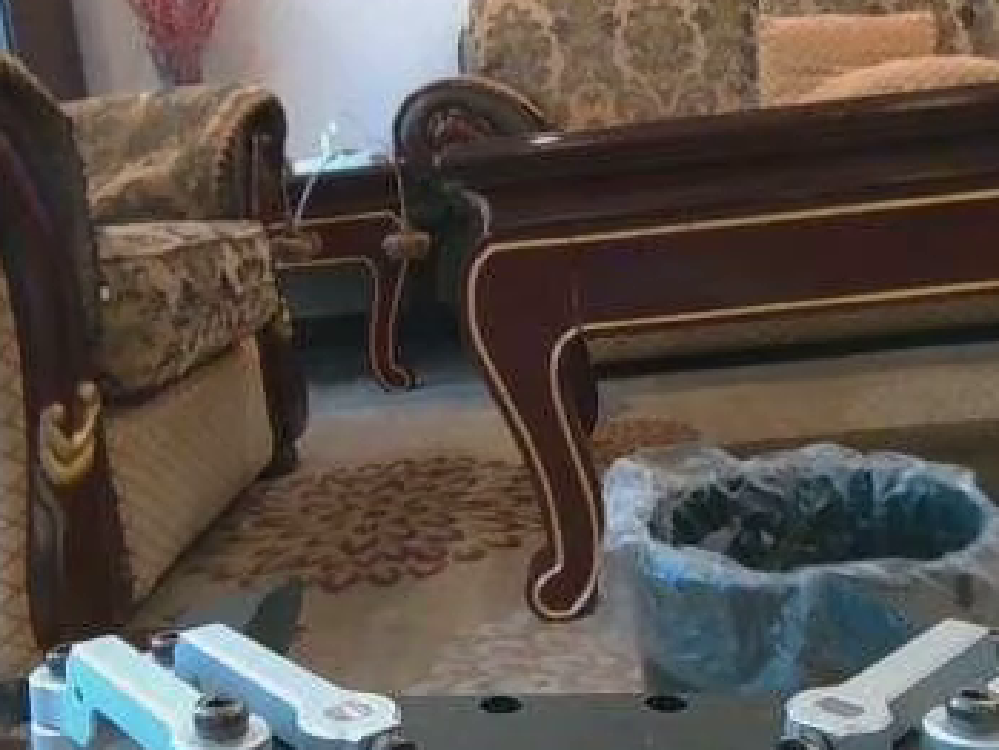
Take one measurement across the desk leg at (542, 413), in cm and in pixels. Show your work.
Actual span ≈ 39.6 cm
Edge pixels: (506, 253), (587, 611)
Apparent span = sqrt((587 - 506)^2 + (611 - 253)^2) = 367 px
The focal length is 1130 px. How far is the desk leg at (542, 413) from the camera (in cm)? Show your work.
Depth = focal length * actual span / apparent span = 1130 * 39.6 / 367 = 121.9 cm
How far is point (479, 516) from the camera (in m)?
1.597
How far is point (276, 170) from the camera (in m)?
1.978
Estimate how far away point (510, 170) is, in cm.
111.4
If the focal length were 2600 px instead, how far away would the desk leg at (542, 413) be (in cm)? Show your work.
Depth = focal length * actual span / apparent span = 2600 * 39.6 / 367 = 280.5 cm
